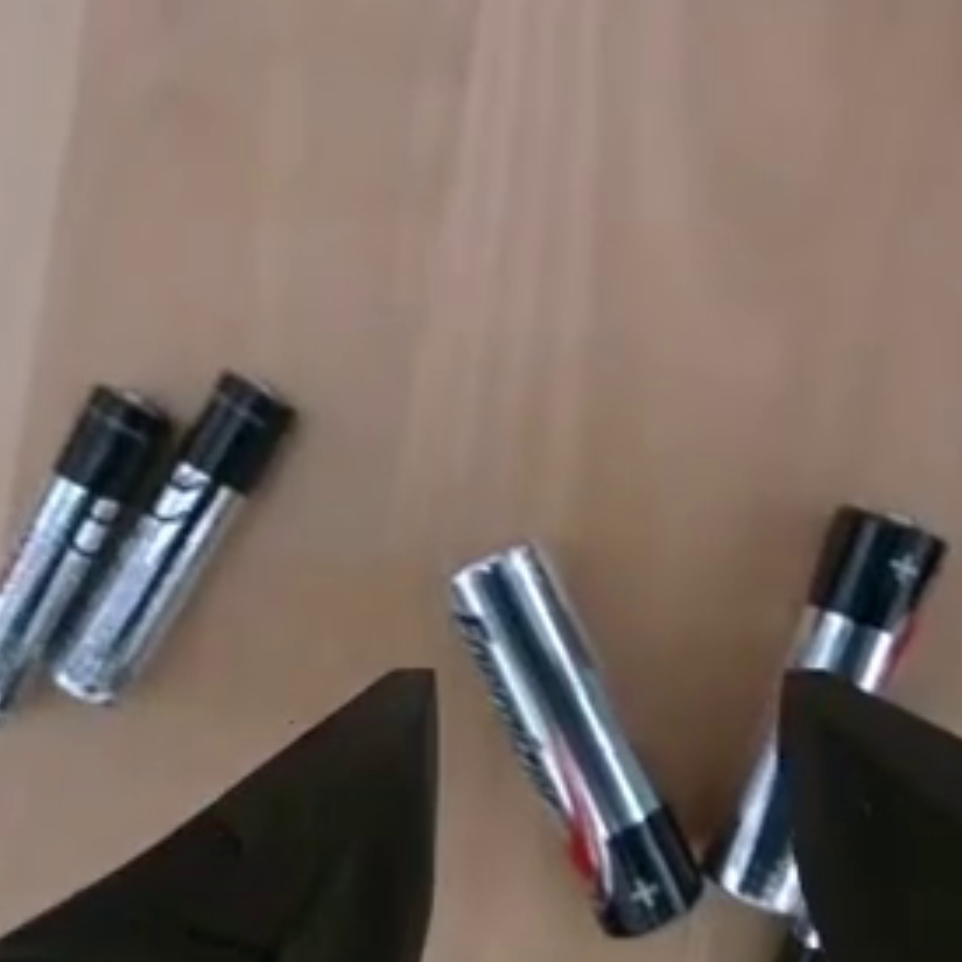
> How long is the silver-and-black battery at (624, 841) at its longest point? [mm] Digits only.
49
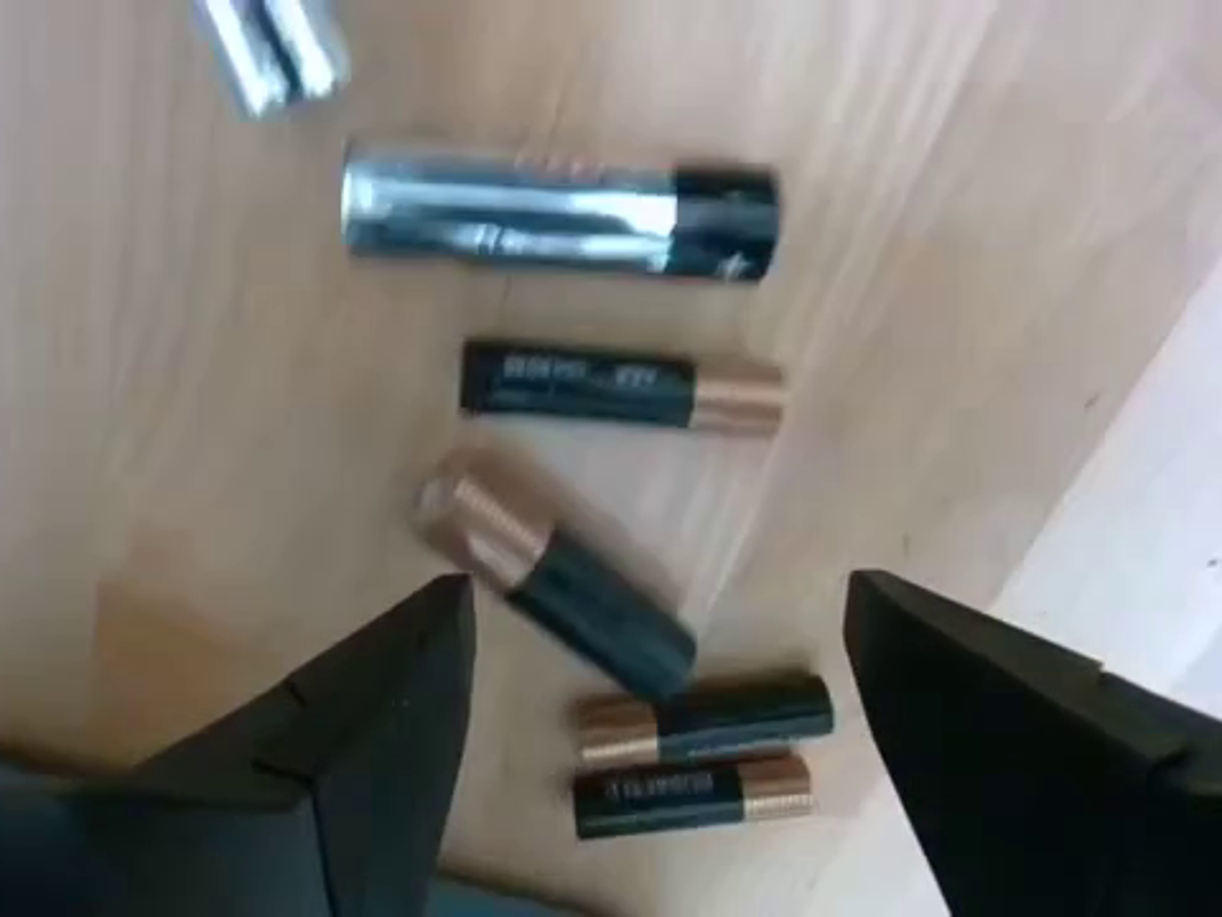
> How long is the small battery at (754, 717) at its longest point? [mm] Digits only.
43
